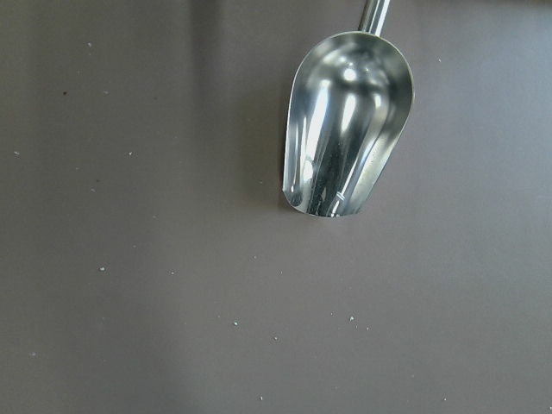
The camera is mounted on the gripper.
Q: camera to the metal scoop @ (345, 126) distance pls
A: ~33.4 centimeters
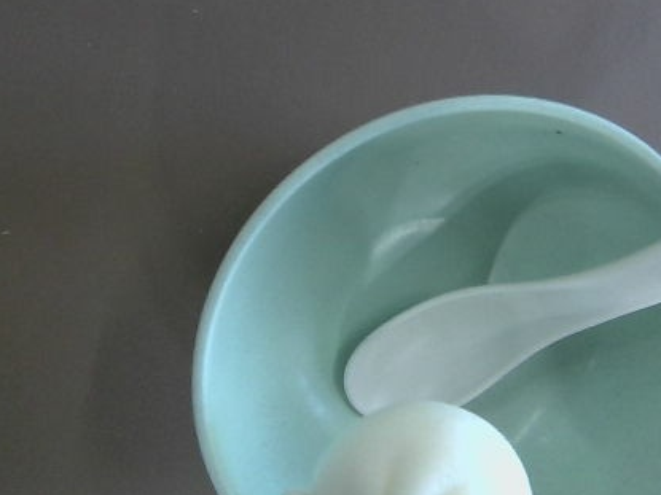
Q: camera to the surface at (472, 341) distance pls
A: ~20.8 centimeters
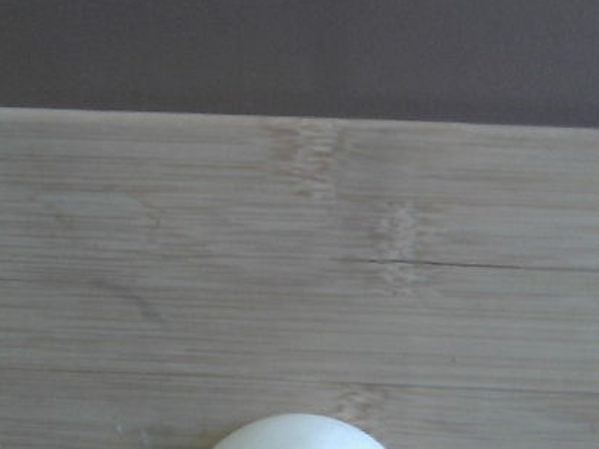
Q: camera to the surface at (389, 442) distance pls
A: ~16.9 centimeters
